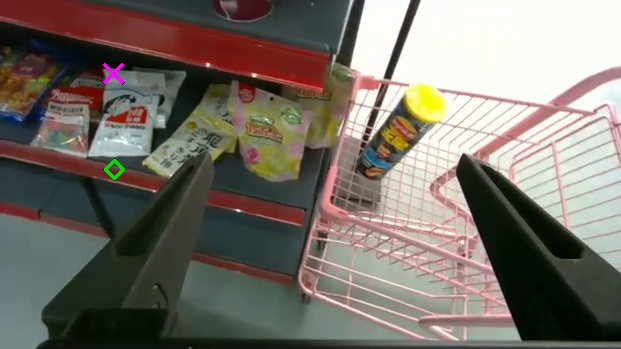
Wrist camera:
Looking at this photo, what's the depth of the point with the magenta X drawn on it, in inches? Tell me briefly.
About 30.0 in from the camera.

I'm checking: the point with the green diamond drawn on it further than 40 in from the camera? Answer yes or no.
No.

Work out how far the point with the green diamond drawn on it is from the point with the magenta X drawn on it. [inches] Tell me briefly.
About 9.4 in.

